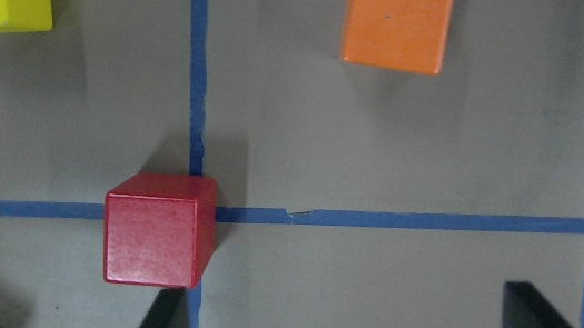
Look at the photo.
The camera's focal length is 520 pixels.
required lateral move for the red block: Left.
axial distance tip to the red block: 106 millimeters.
